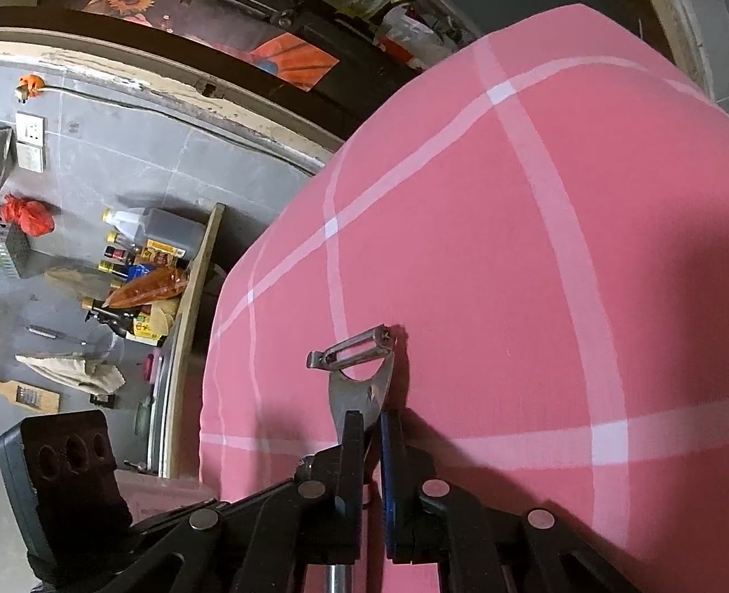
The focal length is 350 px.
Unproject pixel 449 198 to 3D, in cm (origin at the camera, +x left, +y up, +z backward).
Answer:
(-2.7, 3.2, -10.5)

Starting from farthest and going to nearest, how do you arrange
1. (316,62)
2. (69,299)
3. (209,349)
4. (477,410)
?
(316,62), (69,299), (209,349), (477,410)

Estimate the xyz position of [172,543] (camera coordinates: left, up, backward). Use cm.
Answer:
(3.8, -4.7, -4.7)

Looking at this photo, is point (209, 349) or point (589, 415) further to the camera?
point (209, 349)

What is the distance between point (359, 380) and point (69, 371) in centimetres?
100.9

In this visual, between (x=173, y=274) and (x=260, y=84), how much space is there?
17.70 inches

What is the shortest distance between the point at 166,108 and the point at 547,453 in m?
0.67

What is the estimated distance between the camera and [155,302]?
2.370ft

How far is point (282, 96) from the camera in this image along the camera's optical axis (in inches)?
22.23

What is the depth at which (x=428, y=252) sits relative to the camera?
4.32 inches

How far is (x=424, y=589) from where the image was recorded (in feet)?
0.25

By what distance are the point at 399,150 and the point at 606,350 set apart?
0.11 meters

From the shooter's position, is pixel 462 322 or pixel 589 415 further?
pixel 462 322

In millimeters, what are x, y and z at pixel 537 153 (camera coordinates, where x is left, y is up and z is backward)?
(-46, 40, -79)

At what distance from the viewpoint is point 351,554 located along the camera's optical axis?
0.06 m

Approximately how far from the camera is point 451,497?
6.6 centimetres

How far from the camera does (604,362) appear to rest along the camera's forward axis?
0.06m

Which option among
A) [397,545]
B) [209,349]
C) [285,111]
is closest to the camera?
[397,545]

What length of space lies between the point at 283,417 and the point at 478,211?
0.472 ft

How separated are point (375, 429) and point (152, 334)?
885 mm

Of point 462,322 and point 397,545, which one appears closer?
point 397,545

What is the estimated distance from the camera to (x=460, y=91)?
109mm

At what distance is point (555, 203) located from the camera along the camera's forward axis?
74 millimetres
